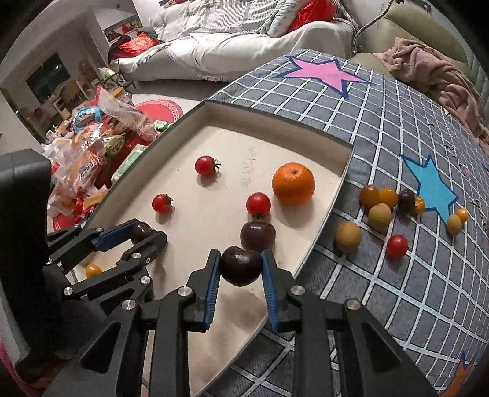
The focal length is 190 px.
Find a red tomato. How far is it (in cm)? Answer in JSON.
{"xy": [259, 204], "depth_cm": 15.9}
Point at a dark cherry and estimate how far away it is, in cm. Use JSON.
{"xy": [240, 266], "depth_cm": 10.6}
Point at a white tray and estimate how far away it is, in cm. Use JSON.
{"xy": [252, 142], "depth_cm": 22.0}
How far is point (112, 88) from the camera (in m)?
1.58
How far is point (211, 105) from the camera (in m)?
0.24
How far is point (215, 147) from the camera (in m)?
0.23
